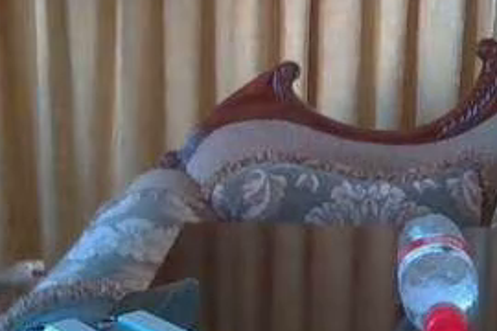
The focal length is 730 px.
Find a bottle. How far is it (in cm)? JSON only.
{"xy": [435, 267], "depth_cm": 59.9}
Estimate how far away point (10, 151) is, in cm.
254.0
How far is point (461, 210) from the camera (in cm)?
181.6
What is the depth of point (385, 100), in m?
2.596
